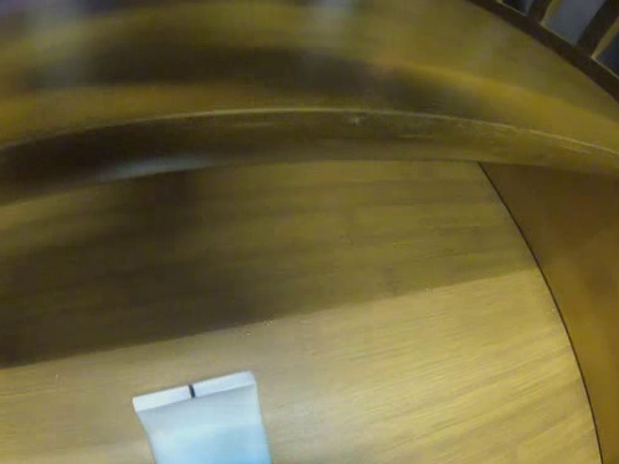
### Can you tell me which is farther away, the spot at pixel 383,137 or the spot at pixel 122,357?
A) the spot at pixel 383,137
B) the spot at pixel 122,357
B

### Can you tell me which is farther away, the spot at pixel 171,449 or the spot at pixel 417,338?
A) the spot at pixel 417,338
B) the spot at pixel 171,449
A

### Can you tell me which is farther away, the spot at pixel 401,388 or the spot at pixel 315,453?
A) the spot at pixel 315,453
B) the spot at pixel 401,388
B

### Find the depth of the spot at pixel 173,436.
A) 0.069 m
B) 0.106 m
C) 0.045 m
B

